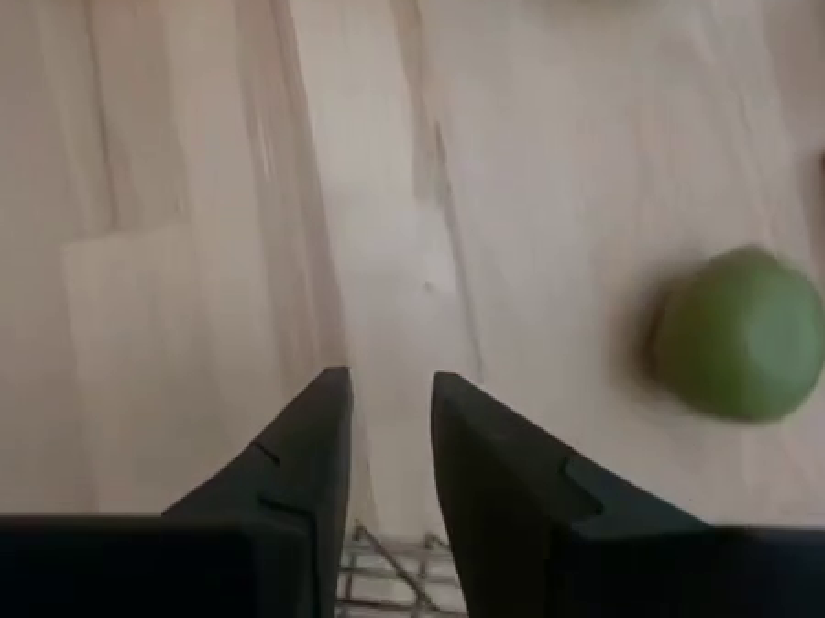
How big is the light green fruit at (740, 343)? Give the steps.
Actual size ≈ 5.5 cm
Endpoints: (702, 408), (787, 265)
Size in the image = √((787 - 702)² + (408 - 265)²) = 166 px
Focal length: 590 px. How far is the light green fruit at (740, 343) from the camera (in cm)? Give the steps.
Depth = focal length × actual size / size in the image = 590 × 5.5 / 166 = 19.5 cm
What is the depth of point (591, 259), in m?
0.22
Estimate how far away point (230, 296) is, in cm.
20.8
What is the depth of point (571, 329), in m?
0.22
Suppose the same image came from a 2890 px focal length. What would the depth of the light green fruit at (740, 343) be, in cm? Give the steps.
Depth = focal length × actual size / size in the image = 2890 × 5.5 / 166 = 95.8 cm
